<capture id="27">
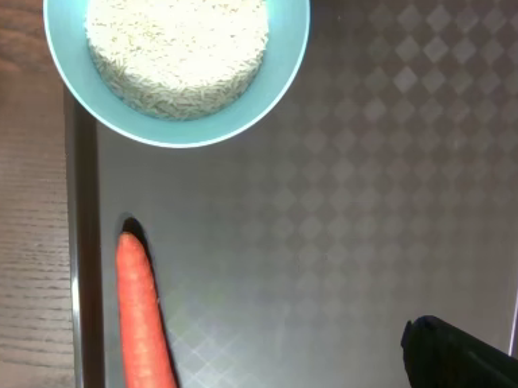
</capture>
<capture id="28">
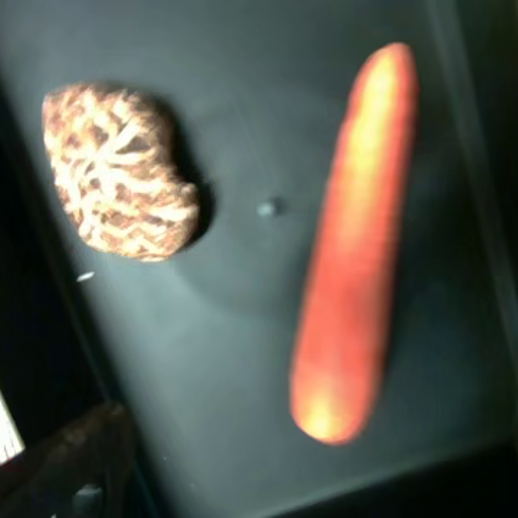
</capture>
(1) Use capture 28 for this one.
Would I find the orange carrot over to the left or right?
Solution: Right
